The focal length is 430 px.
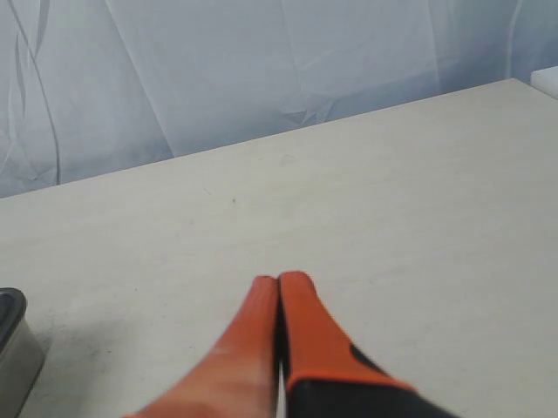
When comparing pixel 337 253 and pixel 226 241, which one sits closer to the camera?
pixel 337 253

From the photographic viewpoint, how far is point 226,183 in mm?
590

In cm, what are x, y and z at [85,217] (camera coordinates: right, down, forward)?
(-26.6, 3.7, 59.6)

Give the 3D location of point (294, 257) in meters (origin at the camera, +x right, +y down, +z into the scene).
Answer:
(0.016, 0.067, 0.425)

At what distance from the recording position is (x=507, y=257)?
1.192 ft

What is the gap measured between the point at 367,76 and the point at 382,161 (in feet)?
0.67

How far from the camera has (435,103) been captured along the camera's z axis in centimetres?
65.2

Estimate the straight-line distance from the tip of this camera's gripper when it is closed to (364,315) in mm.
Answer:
244

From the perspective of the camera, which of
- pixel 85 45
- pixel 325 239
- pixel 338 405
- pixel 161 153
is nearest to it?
pixel 338 405

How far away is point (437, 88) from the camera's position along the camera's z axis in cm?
70.7

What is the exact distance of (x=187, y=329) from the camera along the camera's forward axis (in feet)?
1.23

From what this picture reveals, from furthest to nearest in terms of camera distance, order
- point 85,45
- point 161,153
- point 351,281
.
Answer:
point 161,153 > point 85,45 > point 351,281

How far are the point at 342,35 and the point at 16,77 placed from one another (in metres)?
0.50

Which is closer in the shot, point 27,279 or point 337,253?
point 337,253

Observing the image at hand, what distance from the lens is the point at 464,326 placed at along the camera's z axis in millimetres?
316

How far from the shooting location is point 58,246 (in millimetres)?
545

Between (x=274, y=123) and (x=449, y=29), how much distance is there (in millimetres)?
304

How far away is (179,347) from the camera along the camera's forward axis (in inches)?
14.20

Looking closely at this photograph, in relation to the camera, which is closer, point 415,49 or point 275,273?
point 275,273

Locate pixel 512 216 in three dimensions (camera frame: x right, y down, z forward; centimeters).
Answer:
(21.8, 2.4, 40.4)

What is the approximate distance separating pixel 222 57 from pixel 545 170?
1.492 feet

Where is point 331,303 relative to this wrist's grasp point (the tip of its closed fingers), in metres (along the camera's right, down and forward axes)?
(0.044, 0.062, 0.243)

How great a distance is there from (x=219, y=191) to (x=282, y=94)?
0.21 meters

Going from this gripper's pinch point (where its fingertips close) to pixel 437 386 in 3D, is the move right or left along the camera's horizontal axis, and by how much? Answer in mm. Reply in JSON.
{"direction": "right", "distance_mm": 102}

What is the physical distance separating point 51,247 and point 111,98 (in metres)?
0.25

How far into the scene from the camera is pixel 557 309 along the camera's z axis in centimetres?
31.1

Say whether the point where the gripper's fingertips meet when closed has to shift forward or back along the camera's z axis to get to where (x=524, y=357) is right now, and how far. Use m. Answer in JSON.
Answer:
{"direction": "forward", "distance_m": 0.167}
